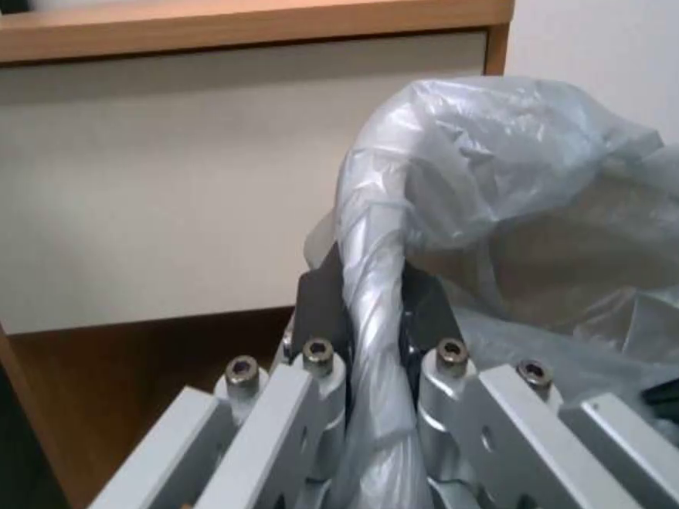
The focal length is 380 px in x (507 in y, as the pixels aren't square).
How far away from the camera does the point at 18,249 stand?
25.2 cm

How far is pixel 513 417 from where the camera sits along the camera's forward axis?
7.3 cm

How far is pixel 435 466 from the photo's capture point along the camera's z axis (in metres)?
0.10

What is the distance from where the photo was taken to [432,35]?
0.714 feet

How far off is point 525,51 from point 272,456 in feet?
1.97

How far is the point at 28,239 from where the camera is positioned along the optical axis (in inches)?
9.83

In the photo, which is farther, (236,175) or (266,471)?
(236,175)

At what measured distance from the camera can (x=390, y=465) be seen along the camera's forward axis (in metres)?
0.09

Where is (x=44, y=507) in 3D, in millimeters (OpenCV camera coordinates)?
(-378, 243, 467)

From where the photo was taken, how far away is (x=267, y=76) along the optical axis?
0.721 feet

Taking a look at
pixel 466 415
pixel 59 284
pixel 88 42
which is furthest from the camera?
pixel 59 284

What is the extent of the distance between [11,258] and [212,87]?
0.568ft

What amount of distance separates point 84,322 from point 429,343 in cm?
27.8

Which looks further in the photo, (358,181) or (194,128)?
(194,128)

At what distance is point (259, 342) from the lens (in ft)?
1.94

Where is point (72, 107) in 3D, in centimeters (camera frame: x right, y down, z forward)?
(-15.9, -6.5, 22.0)

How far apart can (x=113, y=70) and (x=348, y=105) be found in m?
0.14

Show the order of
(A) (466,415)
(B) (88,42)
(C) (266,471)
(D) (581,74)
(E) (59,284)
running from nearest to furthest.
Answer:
(C) (266,471)
(A) (466,415)
(B) (88,42)
(E) (59,284)
(D) (581,74)

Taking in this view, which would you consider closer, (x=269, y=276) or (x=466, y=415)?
(x=466, y=415)

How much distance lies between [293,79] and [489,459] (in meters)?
0.19

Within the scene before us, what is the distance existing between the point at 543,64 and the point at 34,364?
2.179ft

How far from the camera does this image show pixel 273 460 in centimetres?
6.6

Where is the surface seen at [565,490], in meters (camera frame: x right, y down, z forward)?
(0.037, 0.029, 0.061)
